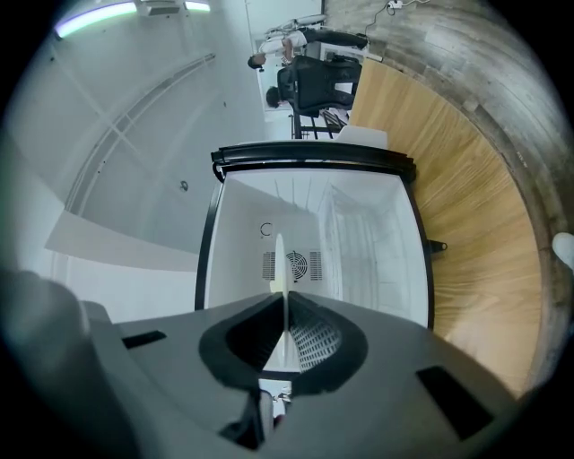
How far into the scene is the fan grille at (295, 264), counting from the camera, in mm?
around 396 mm
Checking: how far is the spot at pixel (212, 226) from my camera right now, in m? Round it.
around 0.24 m
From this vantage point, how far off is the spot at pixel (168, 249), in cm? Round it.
around 93 cm
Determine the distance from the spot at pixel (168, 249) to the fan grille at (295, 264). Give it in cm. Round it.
around 117 cm
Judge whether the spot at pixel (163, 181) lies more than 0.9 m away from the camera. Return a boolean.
true
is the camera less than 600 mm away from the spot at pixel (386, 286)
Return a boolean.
true
